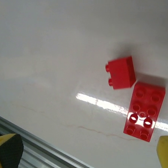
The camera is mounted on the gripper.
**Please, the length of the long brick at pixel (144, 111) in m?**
Approximately 0.065 m.

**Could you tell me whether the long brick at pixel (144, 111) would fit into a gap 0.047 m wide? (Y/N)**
Y.

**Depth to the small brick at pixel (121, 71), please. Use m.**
Approximately 0.151 m.

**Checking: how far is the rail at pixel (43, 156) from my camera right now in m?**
Approximately 0.300 m.

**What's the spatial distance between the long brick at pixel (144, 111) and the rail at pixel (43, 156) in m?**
Approximately 0.236 m.

